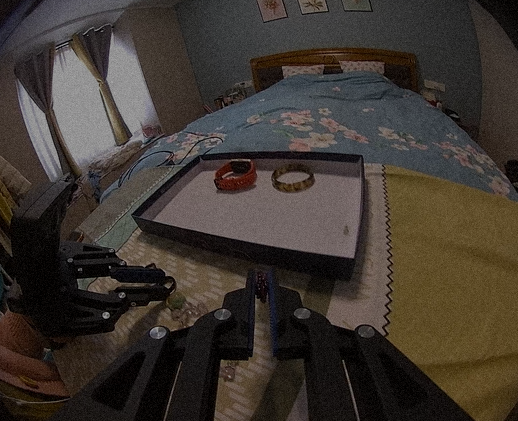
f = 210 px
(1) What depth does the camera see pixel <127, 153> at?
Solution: Roughly 189.4 centimeters.
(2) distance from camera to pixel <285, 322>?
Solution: The depth is 7.5 centimeters.
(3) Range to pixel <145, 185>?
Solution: Maybe 43.0 centimeters.
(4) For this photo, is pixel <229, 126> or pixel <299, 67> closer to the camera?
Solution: Pixel <229, 126> is closest.
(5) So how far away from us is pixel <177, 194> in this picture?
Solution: It's about 35.0 centimeters away.
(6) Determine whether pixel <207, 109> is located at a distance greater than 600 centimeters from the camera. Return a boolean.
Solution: false
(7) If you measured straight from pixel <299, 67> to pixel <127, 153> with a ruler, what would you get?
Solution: About 202.5 centimeters.
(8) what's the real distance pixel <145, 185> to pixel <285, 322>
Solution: Just about 46.2 centimeters.
